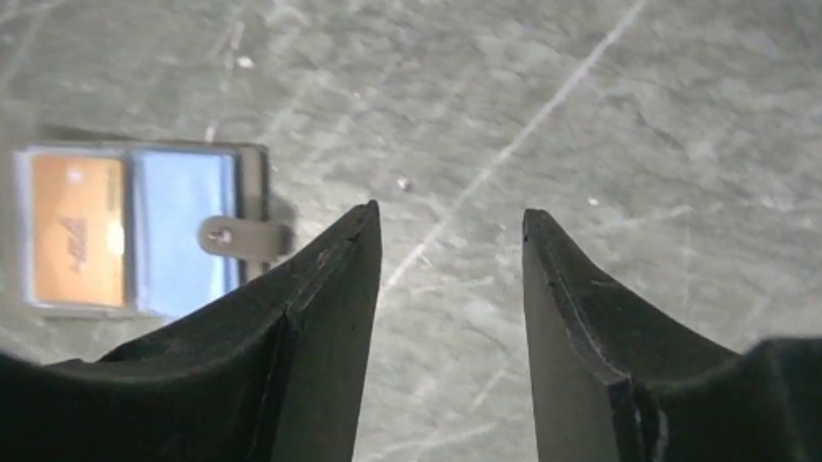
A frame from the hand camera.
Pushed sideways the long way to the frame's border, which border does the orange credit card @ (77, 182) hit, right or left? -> right
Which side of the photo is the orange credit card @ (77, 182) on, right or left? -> left
